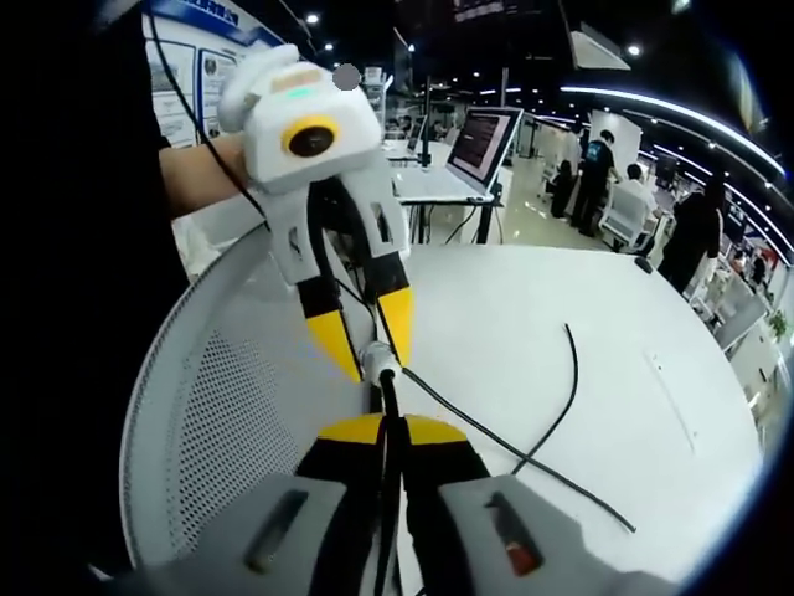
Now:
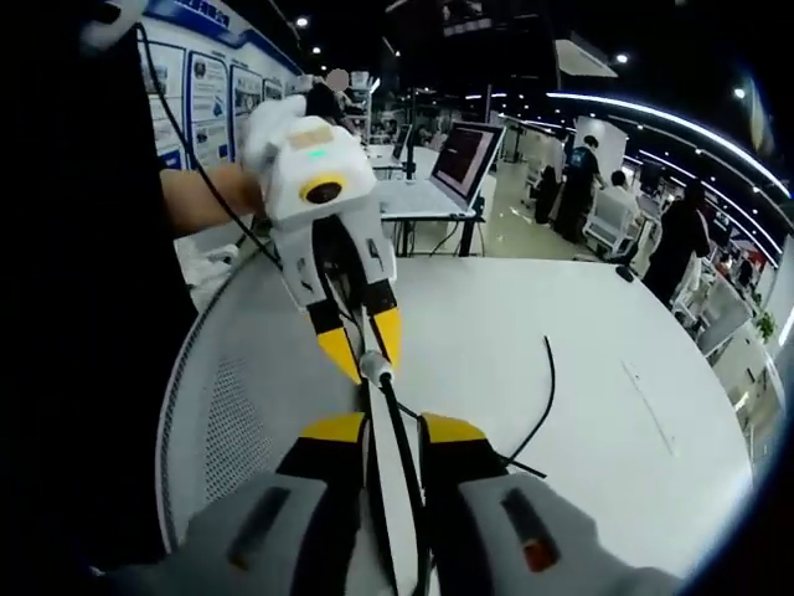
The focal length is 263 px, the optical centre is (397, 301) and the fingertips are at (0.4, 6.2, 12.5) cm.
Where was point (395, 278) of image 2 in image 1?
[407, 253]
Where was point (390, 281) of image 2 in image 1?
[401, 255]
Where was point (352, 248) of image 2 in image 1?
[355, 215]
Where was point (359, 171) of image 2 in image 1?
[356, 114]
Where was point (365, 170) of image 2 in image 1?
[365, 114]
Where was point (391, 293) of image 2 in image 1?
[402, 270]
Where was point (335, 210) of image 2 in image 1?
[334, 169]
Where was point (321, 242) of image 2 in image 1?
[318, 209]
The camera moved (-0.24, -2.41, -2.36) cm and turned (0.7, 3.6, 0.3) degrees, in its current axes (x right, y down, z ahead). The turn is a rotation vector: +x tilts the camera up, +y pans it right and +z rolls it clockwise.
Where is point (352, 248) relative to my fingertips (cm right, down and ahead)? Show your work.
Match in image 1: (355, 215)
Lens distortion: too large to triangulate
Estimated depth ≈ 19.5 cm
Right of the camera = (x - centre x) * depth / focal length = (352 - 397) * 19.5 / 263 = -3.3 cm
Down from the camera = (y - centre y) * depth / focal length = (248 - 301) * 19.5 / 263 = -3.9 cm
Offset = (right, down, depth) - fingertips = (-3.3, -3.9, 19.5) - (0.4, 6.2, 12.5) = (-3.7, -10.1, 7.0) cm
Would the fingertips close on that exact spot? no
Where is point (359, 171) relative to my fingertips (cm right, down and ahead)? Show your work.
Match in image 1: (356, 114)
Lens distortion: too large to triangulate
Estimated depth ≈ 14.1 cm
Right of the camera ≈ -2.3 cm
Down from the camera ≈ -7.7 cm
Offset = (right, down, depth) - fingertips = (-2.3, -7.7, 14.1) - (0.4, 6.2, 12.5) = (-2.7, -13.9, 1.6) cm
Would the fingertips close on that exact spot? no
